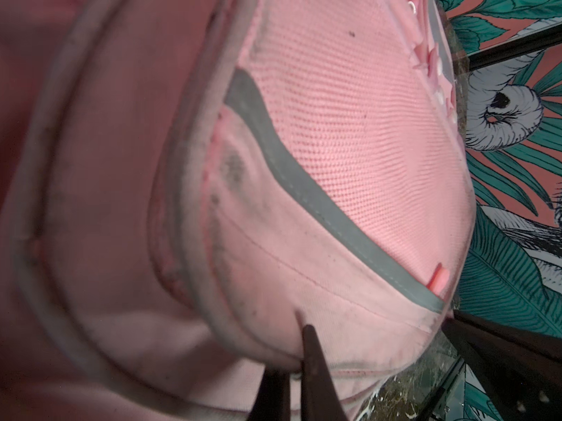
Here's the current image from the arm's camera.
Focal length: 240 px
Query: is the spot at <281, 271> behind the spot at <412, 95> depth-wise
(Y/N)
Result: N
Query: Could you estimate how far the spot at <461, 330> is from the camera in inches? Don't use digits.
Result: Seven inches
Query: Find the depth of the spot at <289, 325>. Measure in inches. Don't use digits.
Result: Three inches
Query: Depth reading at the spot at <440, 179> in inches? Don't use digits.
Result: Six inches
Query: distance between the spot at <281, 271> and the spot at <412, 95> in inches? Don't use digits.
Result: Four inches
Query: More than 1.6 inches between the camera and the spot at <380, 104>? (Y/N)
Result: Y
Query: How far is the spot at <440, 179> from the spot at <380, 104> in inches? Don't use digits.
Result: Three inches
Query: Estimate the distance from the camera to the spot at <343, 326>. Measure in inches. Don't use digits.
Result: Four inches
